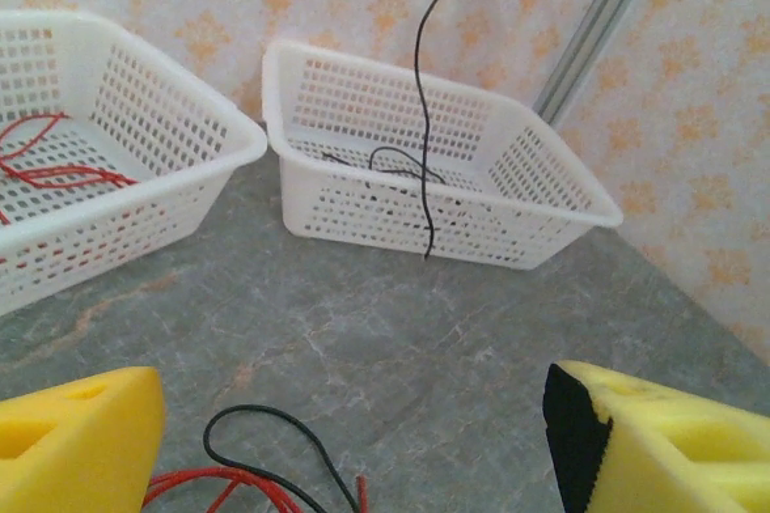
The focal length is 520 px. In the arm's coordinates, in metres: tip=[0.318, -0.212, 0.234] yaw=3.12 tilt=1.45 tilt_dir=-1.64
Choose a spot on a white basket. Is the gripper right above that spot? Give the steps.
White basket: pixel (148, 121)
Going straight down, the gripper lands: below the image
Gap right in the image ≈ -0.137 m
Gap up in the image ≈ 0.364 m
Image right, in the arm's axes = (cos(yaw), sin(yaw)) = (cos(3.12), sin(3.12)) = (-1.000, 0.022)
Image up, in the arm's axes = (-sin(yaw), cos(yaw)) = (-0.022, -1.000)
Move = gap right × image right + gap up × image up = -0.137 × (-1.000, 0.022) + 0.364 × (-0.022, -1.000) = (0.129, -0.367) m
New position = tip + move = (0.318, -0.212) + (0.129, -0.367) = (0.447, -0.579) m
Distance to move = √(0.129² + (-0.367)²) = 0.389 m
Lined up (within 0.02 m)? 0.389 ≥ 0.02, so no
